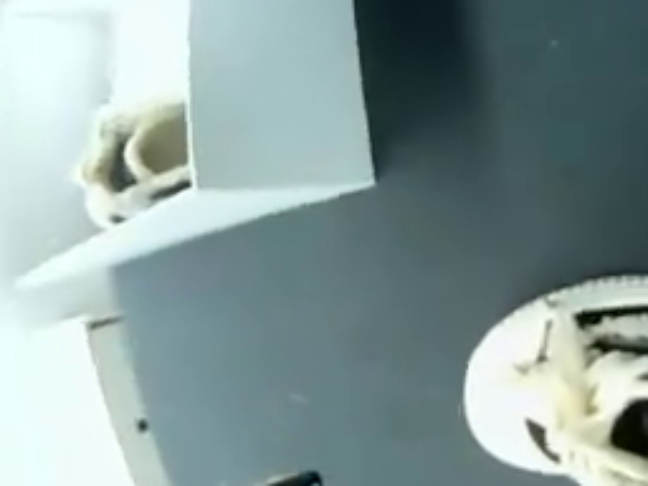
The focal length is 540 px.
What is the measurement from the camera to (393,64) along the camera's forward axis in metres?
0.327

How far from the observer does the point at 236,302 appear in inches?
17.26

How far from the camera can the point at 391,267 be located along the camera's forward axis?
13.38 inches

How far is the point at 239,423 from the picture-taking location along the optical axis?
461 mm

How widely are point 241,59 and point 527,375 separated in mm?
206

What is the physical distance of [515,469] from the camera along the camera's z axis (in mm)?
298

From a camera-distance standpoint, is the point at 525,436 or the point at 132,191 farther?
the point at 132,191

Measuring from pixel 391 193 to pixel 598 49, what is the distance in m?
0.152

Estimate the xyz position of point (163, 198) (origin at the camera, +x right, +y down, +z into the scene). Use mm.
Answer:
(-122, -34, 385)

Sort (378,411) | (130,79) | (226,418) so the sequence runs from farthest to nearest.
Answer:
(130,79) → (226,418) → (378,411)

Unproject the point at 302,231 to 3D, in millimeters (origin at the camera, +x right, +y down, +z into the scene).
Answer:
(-16, -8, 384)

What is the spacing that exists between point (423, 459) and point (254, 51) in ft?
0.907

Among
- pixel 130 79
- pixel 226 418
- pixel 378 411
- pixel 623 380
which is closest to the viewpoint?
pixel 623 380

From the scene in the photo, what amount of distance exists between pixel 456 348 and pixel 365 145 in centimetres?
14.0

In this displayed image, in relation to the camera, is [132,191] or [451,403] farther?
[132,191]

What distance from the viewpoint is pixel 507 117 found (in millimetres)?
283

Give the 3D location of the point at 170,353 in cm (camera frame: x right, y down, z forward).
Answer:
(-15.8, 10.2, 51.4)

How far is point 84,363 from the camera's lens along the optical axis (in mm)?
996

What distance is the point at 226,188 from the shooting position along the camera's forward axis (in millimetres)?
244

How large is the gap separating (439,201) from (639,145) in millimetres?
121

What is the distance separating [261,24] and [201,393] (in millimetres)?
344

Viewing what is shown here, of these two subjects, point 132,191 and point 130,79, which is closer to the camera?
point 132,191

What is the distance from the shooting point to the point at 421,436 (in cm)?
34.0
